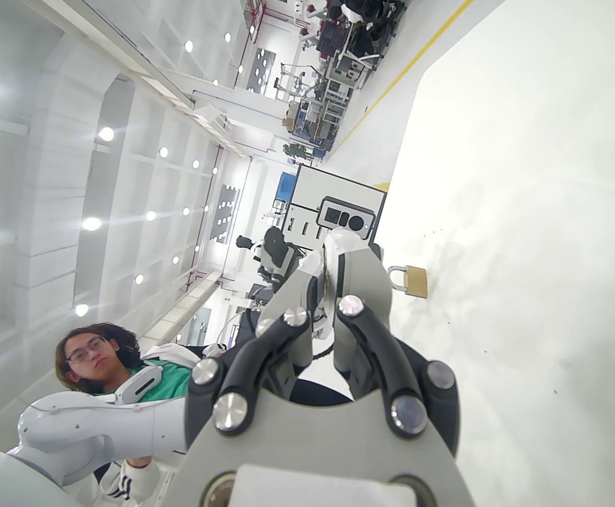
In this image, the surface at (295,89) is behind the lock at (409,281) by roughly 18.0 feet.
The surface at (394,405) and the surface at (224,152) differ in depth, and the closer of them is the surface at (394,405).
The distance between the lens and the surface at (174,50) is 12.5 feet.
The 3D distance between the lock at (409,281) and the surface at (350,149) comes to 15.2 feet.
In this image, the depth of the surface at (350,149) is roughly 14.7 feet.
